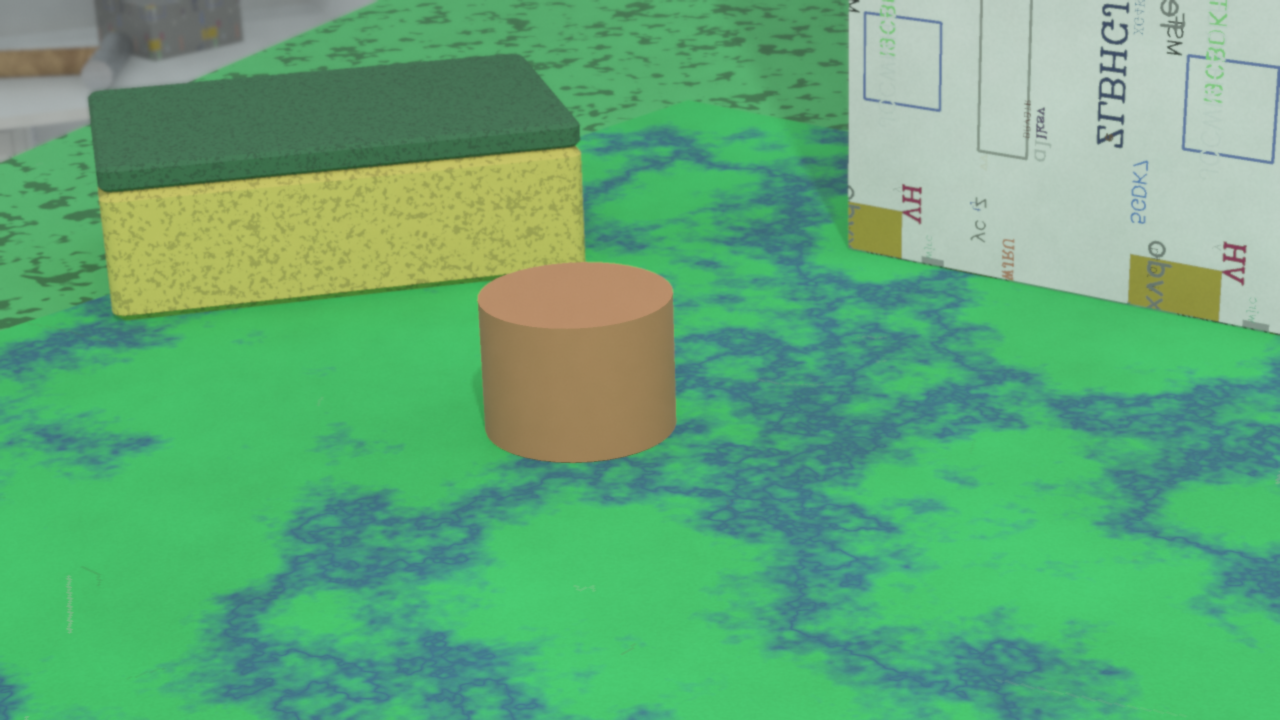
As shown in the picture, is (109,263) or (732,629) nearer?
(732,629)

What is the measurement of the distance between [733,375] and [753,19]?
0.32 metres

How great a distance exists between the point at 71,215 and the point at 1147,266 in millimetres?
278

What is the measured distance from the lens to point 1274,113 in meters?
0.49

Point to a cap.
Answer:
(578,361)

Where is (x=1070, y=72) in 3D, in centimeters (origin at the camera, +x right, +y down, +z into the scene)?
(9.5, -6.3, 52.1)

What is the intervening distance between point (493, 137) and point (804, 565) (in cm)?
16.9

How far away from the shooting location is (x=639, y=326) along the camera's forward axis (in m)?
0.45

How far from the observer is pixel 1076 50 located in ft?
1.70

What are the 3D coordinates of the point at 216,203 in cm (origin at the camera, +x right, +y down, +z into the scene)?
(-9.6, -3.5, 53.5)

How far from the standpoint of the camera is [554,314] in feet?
1.50

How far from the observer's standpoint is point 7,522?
1.449 ft

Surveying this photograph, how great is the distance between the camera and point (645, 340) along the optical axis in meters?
0.46

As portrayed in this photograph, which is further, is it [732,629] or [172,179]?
[172,179]

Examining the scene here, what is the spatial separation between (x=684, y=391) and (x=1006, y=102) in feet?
0.35

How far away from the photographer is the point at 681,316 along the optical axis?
0.53 m

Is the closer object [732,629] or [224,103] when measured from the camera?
[732,629]

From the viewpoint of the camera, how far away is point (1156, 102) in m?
0.51
